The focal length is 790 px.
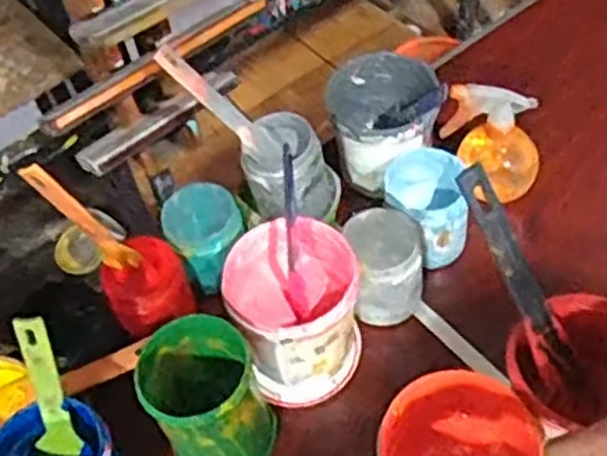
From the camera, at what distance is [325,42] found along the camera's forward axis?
6.457 ft

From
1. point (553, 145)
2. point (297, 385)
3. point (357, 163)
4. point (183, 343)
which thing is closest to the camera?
point (183, 343)

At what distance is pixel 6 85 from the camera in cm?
99.8

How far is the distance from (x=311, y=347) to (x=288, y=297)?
0.062 metres

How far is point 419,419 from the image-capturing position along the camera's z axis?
67.7 cm

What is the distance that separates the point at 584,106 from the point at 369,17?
1044mm

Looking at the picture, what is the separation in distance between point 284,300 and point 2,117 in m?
0.442

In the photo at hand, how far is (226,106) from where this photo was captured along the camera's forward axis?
80.5cm

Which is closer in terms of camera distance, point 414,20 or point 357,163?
point 357,163

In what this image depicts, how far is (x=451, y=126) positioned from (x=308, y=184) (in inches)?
7.11

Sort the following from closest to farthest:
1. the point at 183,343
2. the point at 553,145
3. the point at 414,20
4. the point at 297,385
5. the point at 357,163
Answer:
1. the point at 183,343
2. the point at 297,385
3. the point at 357,163
4. the point at 553,145
5. the point at 414,20

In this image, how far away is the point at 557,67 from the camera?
3.560ft

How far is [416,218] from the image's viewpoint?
0.816m

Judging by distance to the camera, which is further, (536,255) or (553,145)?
(553,145)

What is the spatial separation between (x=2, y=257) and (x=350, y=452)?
1125 mm

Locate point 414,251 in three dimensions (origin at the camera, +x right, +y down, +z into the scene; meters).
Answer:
(0.111, 0.023, 0.795)

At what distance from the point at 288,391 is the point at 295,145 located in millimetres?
253

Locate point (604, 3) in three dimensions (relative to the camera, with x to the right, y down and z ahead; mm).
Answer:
(432, -321, 1103)

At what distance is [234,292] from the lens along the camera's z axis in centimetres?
78.3

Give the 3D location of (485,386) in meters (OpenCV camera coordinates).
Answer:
(0.152, 0.132, 0.669)

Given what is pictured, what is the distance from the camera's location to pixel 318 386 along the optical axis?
2.664 feet

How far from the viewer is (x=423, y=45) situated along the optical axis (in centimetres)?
158.8

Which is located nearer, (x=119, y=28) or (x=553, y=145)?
(x=119, y=28)
